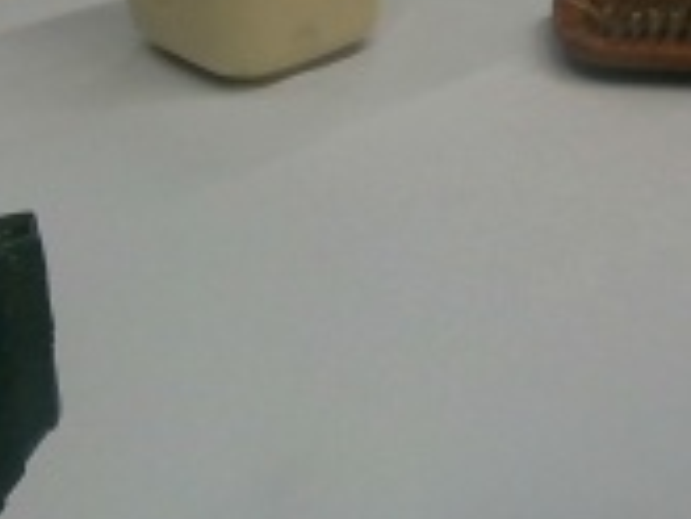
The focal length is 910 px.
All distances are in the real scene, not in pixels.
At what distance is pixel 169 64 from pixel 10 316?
0.989ft

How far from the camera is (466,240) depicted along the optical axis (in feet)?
0.861

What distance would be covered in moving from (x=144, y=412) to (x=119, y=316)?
3.7 cm

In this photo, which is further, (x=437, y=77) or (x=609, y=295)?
(x=437, y=77)

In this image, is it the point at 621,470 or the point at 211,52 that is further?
the point at 211,52

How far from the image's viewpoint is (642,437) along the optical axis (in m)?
0.198

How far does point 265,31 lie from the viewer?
0.336 metres

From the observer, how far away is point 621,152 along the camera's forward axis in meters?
0.300

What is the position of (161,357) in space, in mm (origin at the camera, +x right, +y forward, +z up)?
(-44, 227, -24)

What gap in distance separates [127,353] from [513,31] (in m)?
0.239

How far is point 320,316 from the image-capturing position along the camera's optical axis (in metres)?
0.237

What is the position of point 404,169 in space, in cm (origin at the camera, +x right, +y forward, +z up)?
(2.0, 29.7, 3.0)

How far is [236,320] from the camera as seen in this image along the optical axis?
0.780 ft

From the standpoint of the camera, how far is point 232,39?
33.6 cm

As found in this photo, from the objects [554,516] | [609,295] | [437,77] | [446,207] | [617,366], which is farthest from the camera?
[437,77]

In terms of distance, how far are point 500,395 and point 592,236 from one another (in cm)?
7.3

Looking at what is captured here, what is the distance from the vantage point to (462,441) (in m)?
0.200

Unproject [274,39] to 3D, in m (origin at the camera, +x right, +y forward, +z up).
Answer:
(-0.026, 0.339, 0.082)

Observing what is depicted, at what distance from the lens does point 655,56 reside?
1.100 ft

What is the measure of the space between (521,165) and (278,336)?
11.1cm

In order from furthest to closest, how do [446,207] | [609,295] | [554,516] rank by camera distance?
[446,207]
[609,295]
[554,516]

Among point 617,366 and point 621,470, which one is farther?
point 617,366

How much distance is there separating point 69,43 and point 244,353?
223 mm
